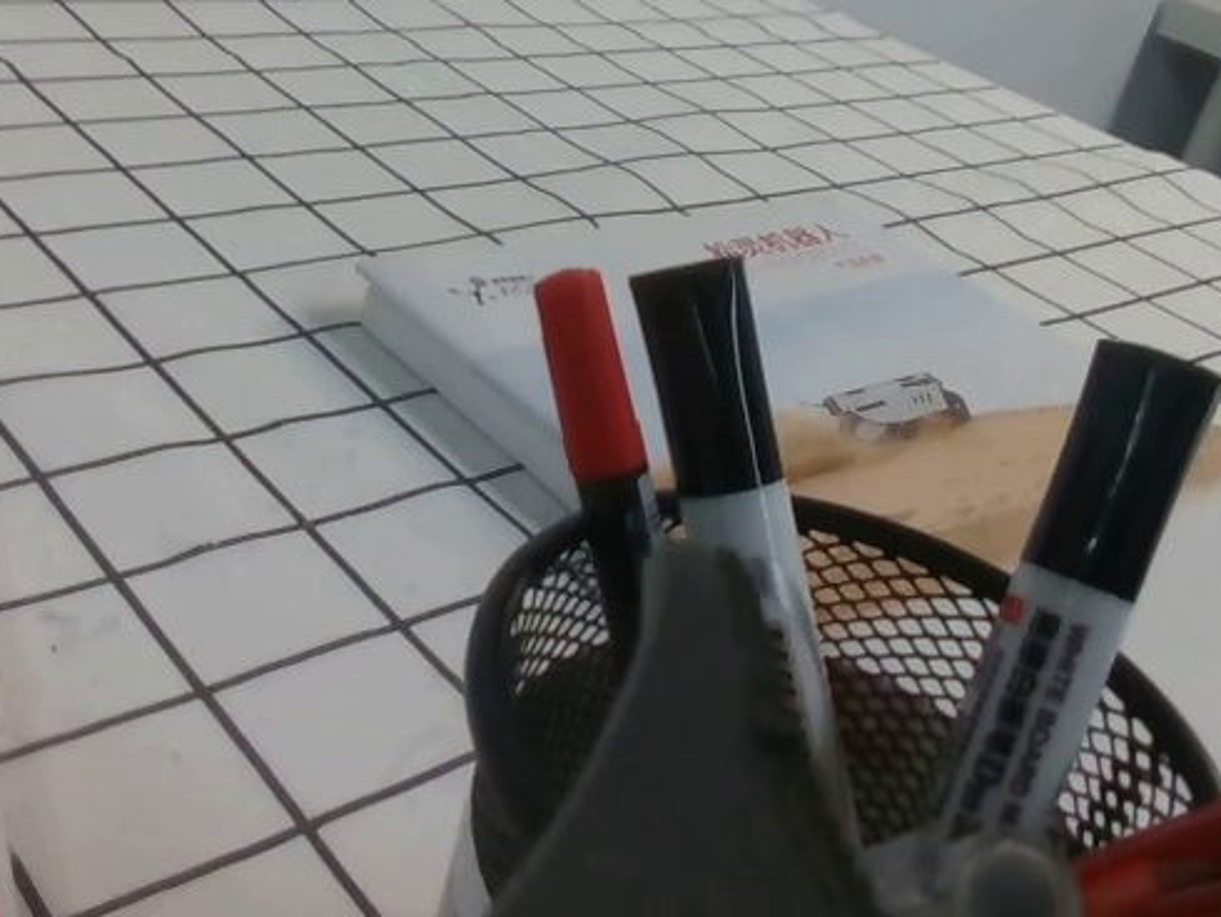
If the black cap @ (1144, 412) were shoved to the right across the picture, would it head toward the edge or the middle?
The edge
If you guide a person facing the camera toward the black cap @ (1144, 412) by clock directions, with 12 straight ahead, is it closer to 9 o'clock or 3 o'clock?
9 o'clock
